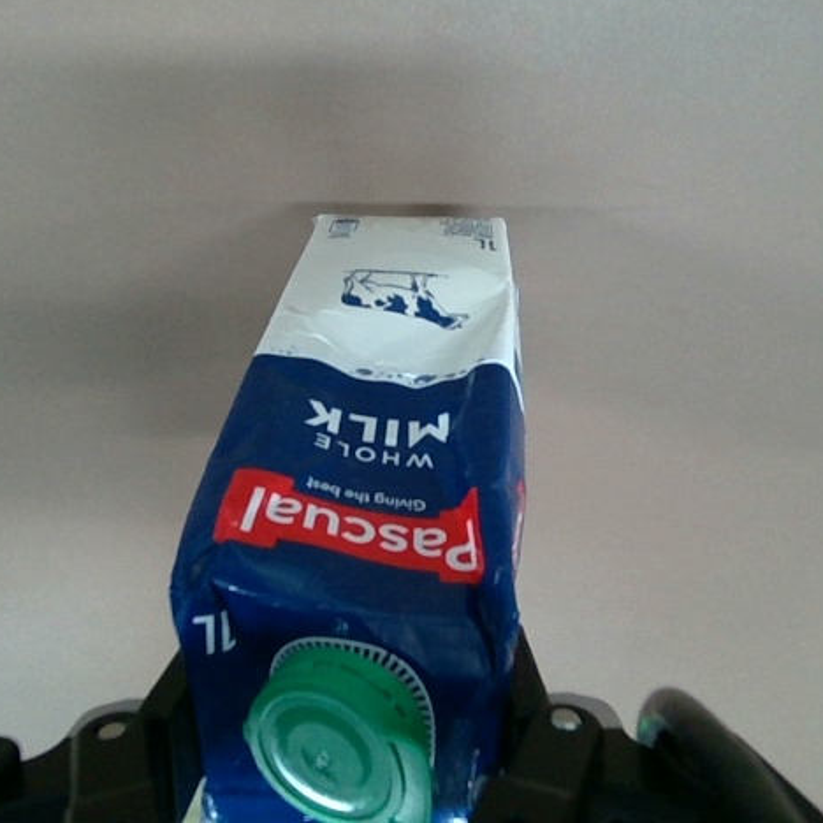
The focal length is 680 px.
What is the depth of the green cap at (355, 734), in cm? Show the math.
Real size ≈ 3.1 cm
Edges: (245, 734), (428, 734)
Size in pixels = 428 − 245 = 183 px
Depth = focal length × real size / size in pixels = 680 × 3.1 / 183 = 11.5 cm
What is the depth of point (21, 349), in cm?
35.5
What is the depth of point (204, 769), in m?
0.126
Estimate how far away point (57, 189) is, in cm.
31.2
